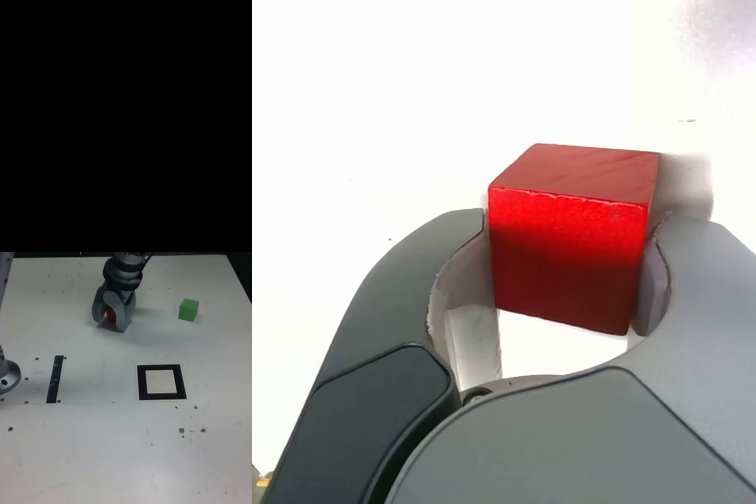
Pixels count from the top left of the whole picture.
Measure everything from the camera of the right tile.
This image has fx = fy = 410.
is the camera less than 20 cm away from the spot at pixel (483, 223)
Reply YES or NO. YES.
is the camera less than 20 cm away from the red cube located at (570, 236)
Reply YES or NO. YES.
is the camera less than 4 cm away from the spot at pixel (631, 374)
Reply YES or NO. NO.
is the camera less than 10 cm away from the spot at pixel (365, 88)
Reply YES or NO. NO.
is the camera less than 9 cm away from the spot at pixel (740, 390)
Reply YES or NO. YES.
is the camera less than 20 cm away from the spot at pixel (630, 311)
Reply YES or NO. YES.
